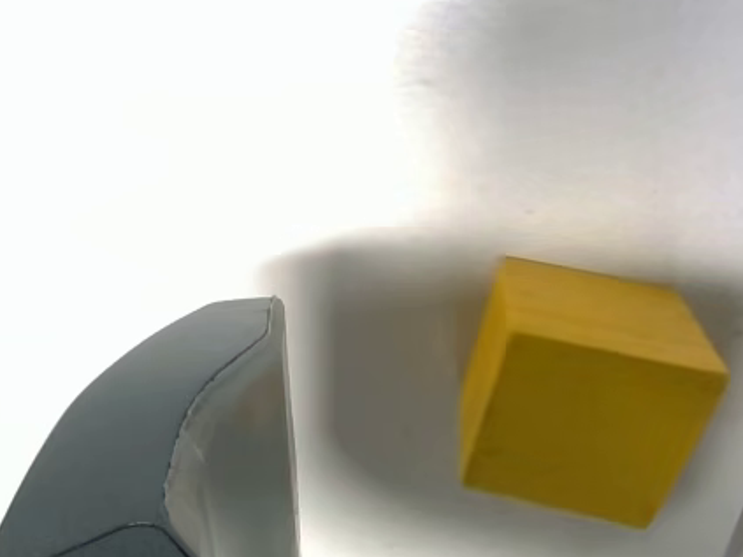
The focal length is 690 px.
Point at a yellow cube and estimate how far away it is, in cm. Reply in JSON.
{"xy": [594, 380], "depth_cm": 13.1}
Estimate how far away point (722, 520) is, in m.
0.186
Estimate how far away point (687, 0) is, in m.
0.130
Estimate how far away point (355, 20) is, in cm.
14.4
